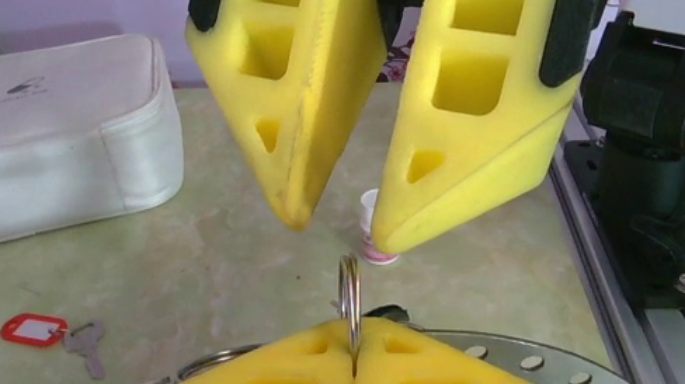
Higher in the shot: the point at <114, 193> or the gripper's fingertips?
The point at <114, 193> is higher in the shot.
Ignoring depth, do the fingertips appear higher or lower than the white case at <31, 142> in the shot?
In the shot, the fingertips appear lower than the white case at <31, 142>.
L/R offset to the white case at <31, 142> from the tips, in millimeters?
In the left-right direction, the white case at <31, 142> is displaced from the claw by 257 mm left.
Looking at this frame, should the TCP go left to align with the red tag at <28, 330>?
yep
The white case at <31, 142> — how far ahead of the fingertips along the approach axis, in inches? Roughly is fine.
Looking down the gripper's axis, the fingertips are behind the white case at <31, 142> by 12 in.
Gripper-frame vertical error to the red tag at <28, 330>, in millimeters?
The TCP, moving up or down in the gripper's own frame to center on the red tag at <28, 330>, needs to go 222 mm down.
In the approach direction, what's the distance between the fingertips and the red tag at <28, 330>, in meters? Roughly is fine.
The approach-axis offset between the TCP and the red tag at <28, 330> is 0.19 m.
